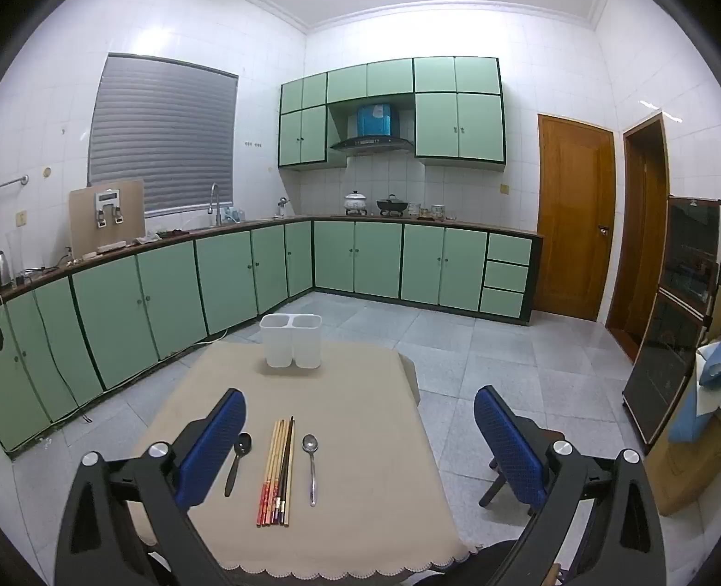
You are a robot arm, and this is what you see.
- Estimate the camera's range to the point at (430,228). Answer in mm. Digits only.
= 2306
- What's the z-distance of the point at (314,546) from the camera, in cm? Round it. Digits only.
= 26
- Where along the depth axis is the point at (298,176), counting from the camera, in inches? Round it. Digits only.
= 127
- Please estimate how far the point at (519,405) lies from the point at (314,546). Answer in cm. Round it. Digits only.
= 133
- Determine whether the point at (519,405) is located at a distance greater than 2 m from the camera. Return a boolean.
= false
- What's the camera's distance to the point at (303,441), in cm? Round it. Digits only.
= 46
